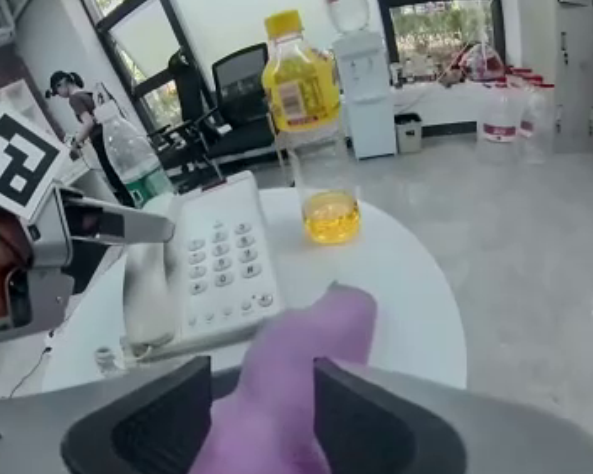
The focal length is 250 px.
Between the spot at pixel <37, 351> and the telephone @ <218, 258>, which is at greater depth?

The spot at pixel <37, 351>.

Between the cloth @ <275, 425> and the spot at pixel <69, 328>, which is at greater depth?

The spot at pixel <69, 328>.

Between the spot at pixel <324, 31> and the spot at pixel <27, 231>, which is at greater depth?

The spot at pixel <324, 31>.

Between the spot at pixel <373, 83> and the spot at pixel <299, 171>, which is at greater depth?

The spot at pixel <373, 83>.

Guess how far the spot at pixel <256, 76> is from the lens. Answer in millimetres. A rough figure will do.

Approx. 1594mm.

